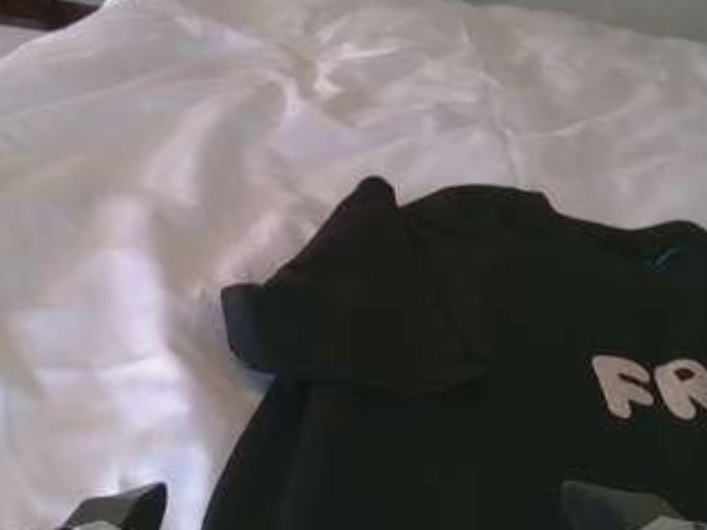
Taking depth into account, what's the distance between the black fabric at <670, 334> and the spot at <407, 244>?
I get 6.4 in.

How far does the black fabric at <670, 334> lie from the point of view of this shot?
Maybe 20.4 in.

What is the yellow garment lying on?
The garment is black, and it lies on a white sheet.

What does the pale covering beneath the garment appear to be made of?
Smooth, slightly shiny fabric

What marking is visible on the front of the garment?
Pale, rounded letters are visible, beginning with "FR".

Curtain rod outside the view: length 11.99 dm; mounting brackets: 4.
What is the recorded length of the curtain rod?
The recorded length of the curtain rod is 11.99 dm.

